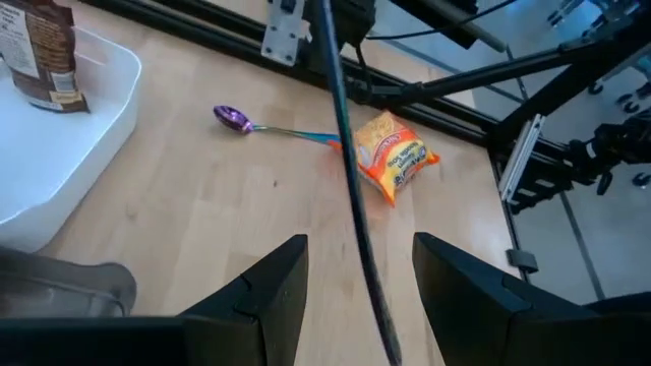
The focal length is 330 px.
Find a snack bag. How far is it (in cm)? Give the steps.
Pixel: (394, 154)
Edges: (362, 128), (411, 177)
Apparent size = sqrt((411 - 362)^2 + (177 - 128)^2) = 69 px
Physical size ≈ 9.6 cm
Distance = focal length * physical size / apparent size = 330 * 9.6 / 69 = 45.9 cm
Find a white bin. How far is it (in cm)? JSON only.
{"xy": [59, 147], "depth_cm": 31.5}
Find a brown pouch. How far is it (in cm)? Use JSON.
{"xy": [37, 34], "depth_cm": 26.2}
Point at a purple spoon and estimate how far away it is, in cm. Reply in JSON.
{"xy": [231, 117], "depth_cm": 39.3}
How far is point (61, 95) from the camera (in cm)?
31.0
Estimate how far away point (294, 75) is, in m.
0.49
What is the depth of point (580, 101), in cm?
327.7
